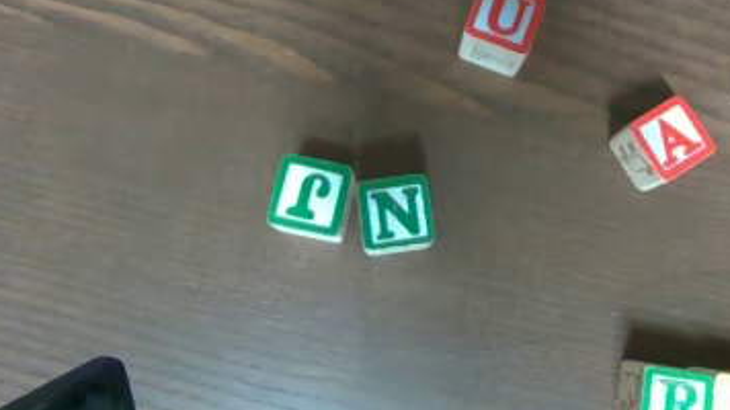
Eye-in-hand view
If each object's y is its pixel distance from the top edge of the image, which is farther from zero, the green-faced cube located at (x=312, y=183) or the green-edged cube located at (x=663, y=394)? the green-edged cube
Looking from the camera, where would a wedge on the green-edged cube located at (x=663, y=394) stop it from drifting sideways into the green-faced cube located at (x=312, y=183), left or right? left
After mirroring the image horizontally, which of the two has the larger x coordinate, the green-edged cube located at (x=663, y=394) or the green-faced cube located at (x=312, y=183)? the green-faced cube
